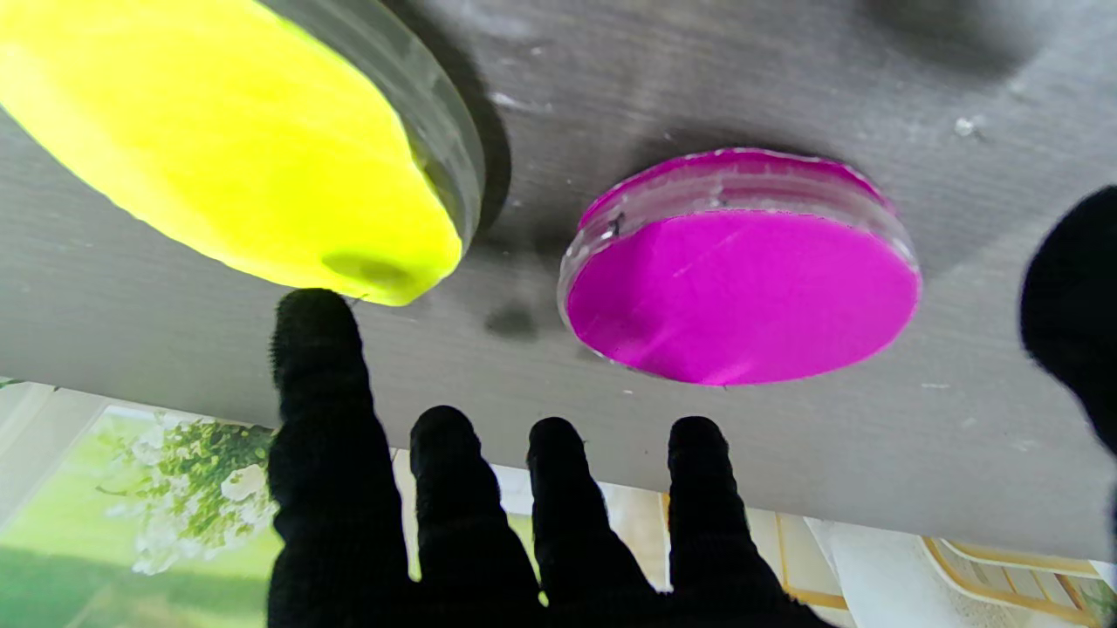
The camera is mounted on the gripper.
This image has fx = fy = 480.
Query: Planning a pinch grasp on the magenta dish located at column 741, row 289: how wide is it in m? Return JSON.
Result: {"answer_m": 0.077}
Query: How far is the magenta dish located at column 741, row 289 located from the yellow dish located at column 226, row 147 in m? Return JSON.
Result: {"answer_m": 0.111}
